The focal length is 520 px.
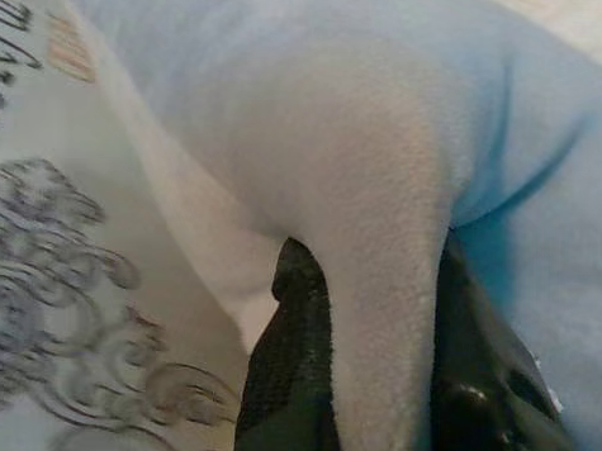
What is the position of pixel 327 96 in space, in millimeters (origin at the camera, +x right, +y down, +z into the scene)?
(4, -19, 77)

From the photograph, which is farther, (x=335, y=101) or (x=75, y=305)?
(x=75, y=305)

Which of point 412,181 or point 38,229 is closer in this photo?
point 412,181

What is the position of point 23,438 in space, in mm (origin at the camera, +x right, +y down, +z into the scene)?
(-79, 61, 153)

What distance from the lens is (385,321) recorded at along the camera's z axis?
2.40 inches

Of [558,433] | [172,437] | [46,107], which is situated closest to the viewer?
[558,433]

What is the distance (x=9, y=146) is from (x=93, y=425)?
164mm

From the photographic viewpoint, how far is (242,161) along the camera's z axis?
0.101m

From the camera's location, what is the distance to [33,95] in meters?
0.326

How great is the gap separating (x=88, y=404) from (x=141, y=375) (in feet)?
0.075

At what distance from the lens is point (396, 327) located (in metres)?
0.060

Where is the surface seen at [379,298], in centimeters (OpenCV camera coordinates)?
(0.9, 0.9, 6.2)

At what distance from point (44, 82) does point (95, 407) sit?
25.7 cm

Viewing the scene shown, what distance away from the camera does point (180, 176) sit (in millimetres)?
139

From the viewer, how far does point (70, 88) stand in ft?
1.205

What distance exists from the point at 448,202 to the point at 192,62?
0.095m

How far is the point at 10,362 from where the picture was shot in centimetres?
17.0

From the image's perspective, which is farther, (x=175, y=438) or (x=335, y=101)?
(x=175, y=438)

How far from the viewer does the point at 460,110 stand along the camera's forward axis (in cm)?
7.9

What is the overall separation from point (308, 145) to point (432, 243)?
24 mm

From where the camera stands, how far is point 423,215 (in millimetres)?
62

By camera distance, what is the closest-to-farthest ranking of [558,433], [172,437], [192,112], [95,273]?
[558,433] → [192,112] → [172,437] → [95,273]

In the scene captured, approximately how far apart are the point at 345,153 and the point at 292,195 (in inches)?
0.45
